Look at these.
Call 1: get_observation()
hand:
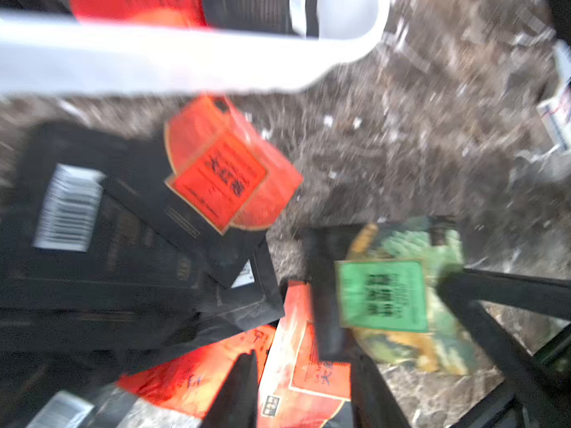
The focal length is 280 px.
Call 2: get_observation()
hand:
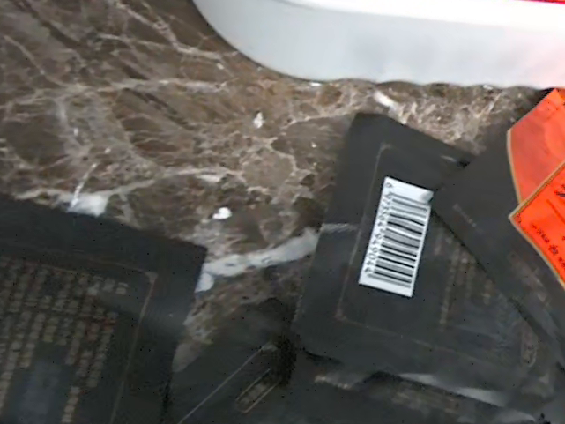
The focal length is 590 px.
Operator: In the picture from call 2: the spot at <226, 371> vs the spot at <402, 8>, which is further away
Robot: The spot at <226, 371>.
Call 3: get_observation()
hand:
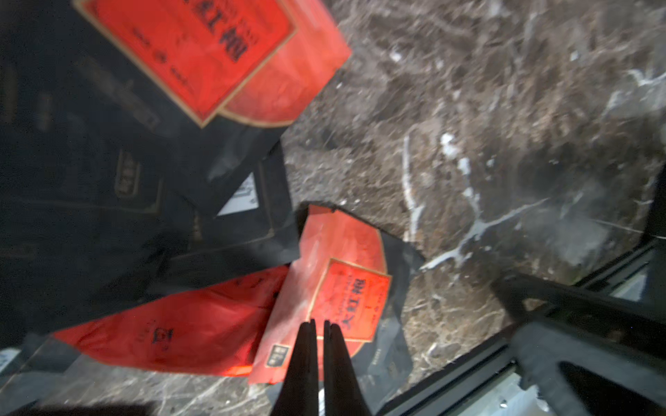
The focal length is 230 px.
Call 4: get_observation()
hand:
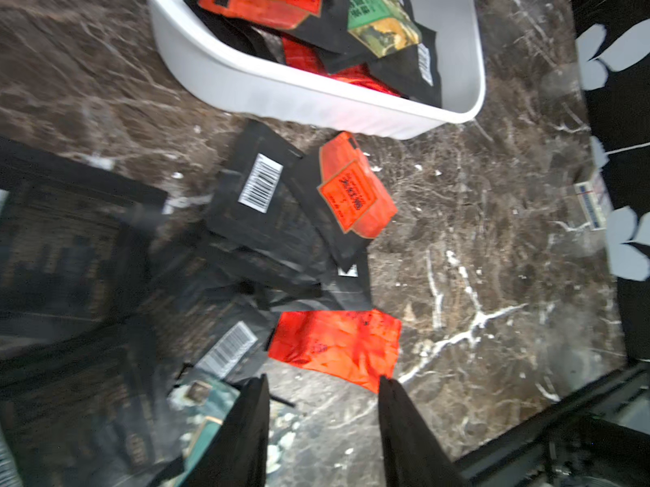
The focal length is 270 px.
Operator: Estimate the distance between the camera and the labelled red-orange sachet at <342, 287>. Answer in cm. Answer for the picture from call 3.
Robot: 12 centimetres.
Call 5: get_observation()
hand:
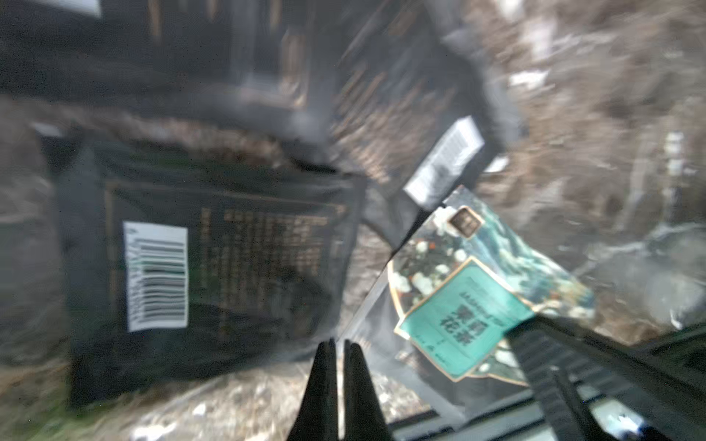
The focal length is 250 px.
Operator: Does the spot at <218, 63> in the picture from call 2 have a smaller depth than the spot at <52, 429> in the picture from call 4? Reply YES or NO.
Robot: NO.
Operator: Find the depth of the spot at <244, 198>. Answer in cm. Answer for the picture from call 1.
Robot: 17 centimetres.
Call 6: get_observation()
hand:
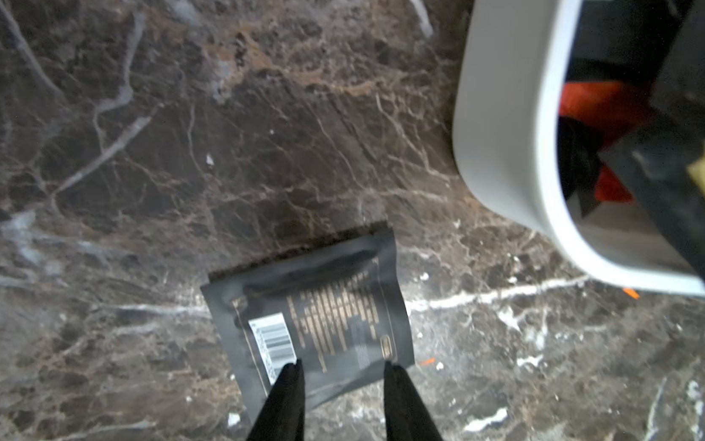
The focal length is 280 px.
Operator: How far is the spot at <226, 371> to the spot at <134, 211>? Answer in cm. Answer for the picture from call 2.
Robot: 5 centimetres.
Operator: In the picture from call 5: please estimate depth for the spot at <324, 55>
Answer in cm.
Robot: 8 centimetres.
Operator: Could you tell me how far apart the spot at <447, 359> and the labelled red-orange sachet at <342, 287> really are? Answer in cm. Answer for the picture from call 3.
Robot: 15 centimetres.
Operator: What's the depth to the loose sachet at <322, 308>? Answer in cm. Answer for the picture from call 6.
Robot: 14 centimetres.
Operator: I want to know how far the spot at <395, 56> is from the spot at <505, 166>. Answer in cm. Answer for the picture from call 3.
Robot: 12 centimetres.
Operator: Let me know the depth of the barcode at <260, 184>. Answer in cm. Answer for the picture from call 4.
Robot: 17 centimetres.
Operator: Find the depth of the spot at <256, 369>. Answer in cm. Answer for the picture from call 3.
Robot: 11 centimetres.
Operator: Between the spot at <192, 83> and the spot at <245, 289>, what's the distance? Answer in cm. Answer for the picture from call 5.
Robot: 6 centimetres.
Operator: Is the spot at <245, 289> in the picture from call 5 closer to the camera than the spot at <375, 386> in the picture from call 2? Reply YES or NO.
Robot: YES.
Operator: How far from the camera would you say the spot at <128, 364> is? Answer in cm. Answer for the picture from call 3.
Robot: 8 centimetres.
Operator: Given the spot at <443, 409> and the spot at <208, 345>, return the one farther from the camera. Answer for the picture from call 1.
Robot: The spot at <443, 409>.
